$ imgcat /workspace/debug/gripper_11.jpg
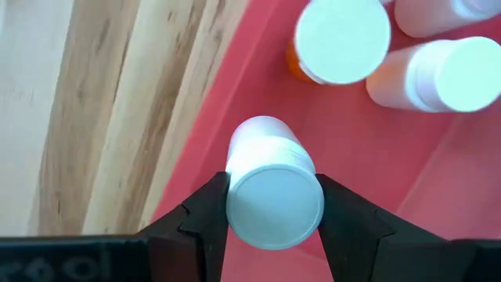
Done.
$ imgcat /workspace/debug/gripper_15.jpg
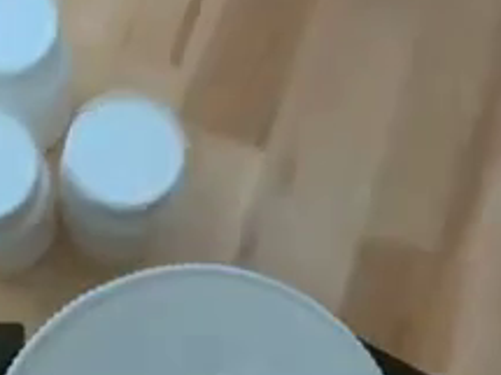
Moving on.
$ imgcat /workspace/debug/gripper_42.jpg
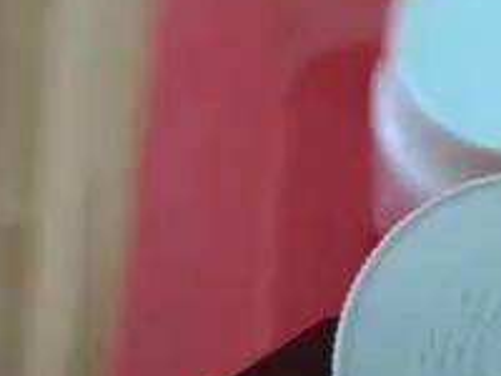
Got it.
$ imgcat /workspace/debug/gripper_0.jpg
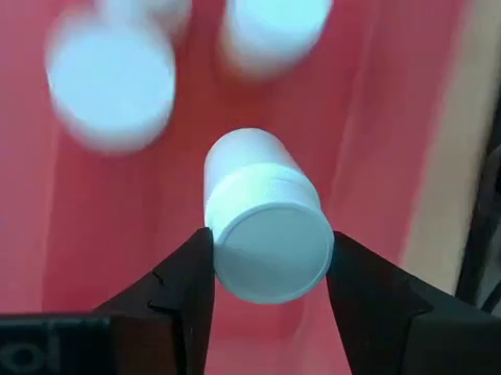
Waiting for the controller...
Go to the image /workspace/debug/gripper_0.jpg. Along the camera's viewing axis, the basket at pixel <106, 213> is 20.1 centimetres out.
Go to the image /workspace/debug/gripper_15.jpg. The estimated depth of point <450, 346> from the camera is 30.3 centimetres.
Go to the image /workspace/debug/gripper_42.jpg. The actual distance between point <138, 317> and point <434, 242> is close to 10.9 centimetres.
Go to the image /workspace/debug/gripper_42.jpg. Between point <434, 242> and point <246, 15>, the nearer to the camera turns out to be point <434, 242>.
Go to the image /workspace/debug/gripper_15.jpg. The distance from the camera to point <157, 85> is 31.1 centimetres.
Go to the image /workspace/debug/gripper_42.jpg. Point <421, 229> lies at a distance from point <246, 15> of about 13.0 centimetres.
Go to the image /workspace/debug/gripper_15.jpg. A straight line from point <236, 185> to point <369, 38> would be 8.9 centimetres long.
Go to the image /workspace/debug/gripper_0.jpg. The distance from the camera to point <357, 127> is 22.4 centimetres.
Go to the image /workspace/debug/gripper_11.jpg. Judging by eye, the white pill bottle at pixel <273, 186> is 8.9 centimetres from the camera.
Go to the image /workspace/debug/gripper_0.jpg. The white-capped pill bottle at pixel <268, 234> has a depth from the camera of 9.7 centimetres.
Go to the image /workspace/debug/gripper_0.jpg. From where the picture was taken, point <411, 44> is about 22.1 centimetres away.
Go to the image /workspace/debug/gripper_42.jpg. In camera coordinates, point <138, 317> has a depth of 18.2 centimetres.
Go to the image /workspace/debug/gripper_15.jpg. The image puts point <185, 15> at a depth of 32.4 centimetres.
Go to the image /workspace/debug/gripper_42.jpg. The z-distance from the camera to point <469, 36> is 11.4 centimetres.
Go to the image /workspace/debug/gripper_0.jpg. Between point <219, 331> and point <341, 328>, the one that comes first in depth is point <341, 328>.
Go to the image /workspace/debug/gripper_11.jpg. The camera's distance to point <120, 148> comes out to 20.3 centimetres.
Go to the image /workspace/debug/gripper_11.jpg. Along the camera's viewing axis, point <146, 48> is 18.8 centimetres out.
